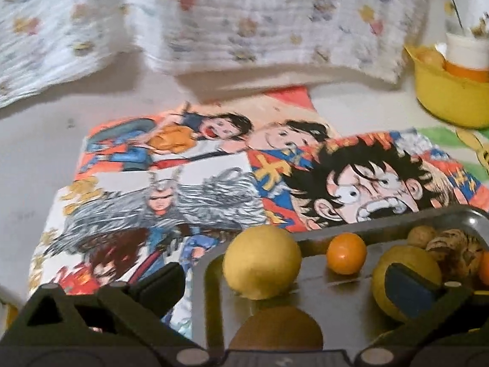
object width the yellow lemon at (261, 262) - 5.6 cm
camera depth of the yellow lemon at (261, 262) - 21.8 cm
